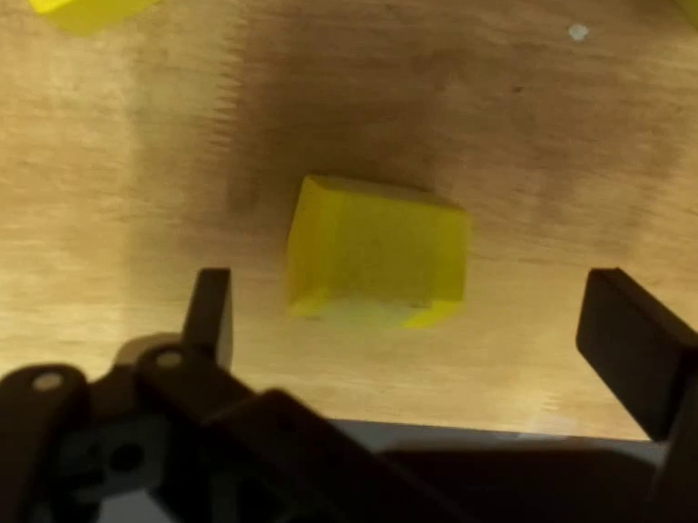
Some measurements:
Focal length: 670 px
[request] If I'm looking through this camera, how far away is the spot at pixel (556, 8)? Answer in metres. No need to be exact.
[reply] 0.17 m
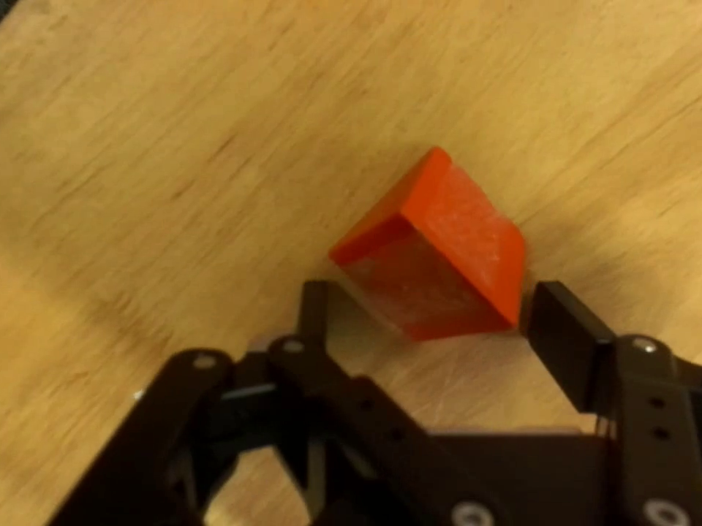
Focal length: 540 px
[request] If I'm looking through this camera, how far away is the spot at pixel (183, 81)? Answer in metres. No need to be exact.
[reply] 0.15 m
